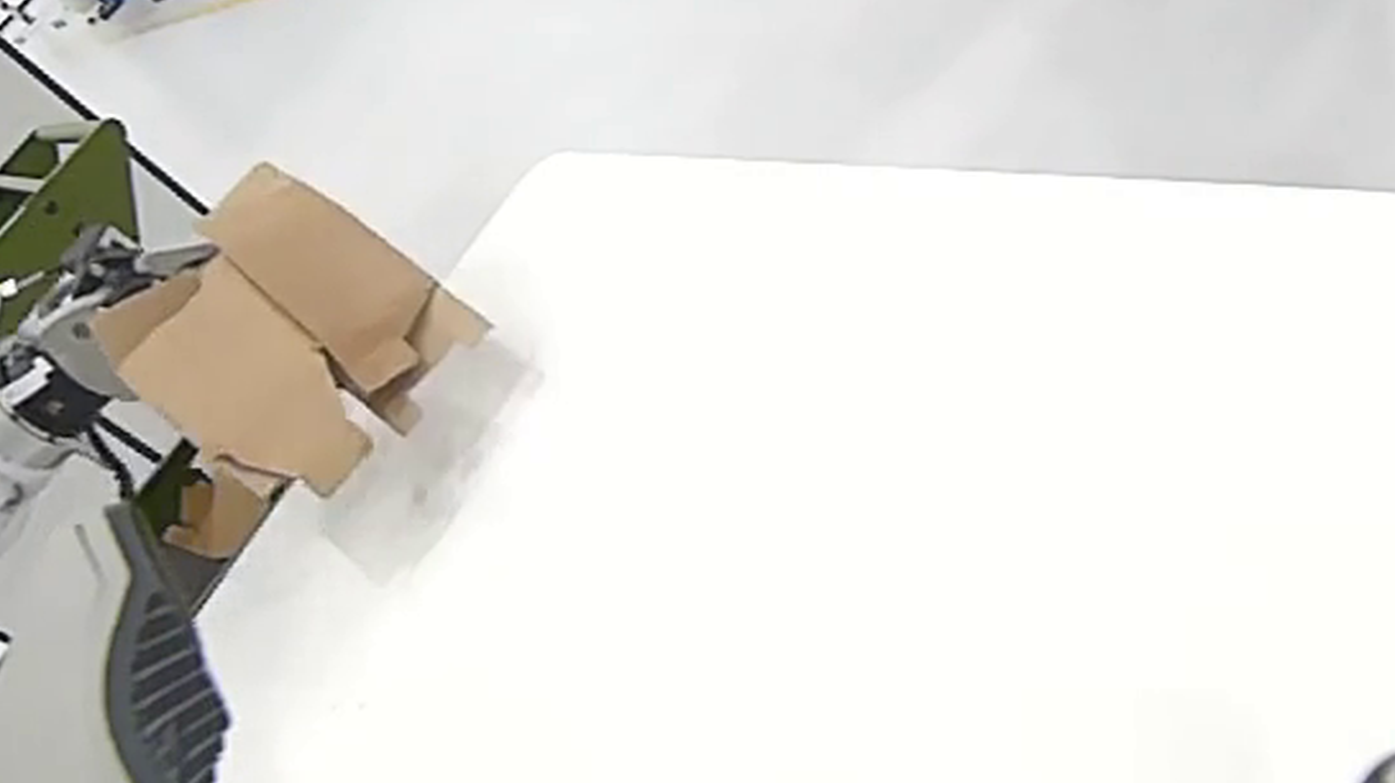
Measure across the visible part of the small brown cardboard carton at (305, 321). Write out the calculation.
True span ≈ 14.6 cm
Edge pixels: (188, 433), (389, 243)
Span in the image = √((389 − 188)² + (433 − 243)²) = 277 px
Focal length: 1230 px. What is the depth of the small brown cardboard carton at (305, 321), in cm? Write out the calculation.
Depth = focal length × true span ÷ span in the image = 1230 × 14.6 ÷ 277 = 64.8 cm
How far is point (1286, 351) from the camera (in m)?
0.397
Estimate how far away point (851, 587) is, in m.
0.449
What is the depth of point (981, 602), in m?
0.410
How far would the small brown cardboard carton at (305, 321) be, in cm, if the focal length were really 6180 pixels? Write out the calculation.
Depth = focal length × true span ÷ span in the image = 6180 × 14.6 ÷ 277 = 325.7 cm
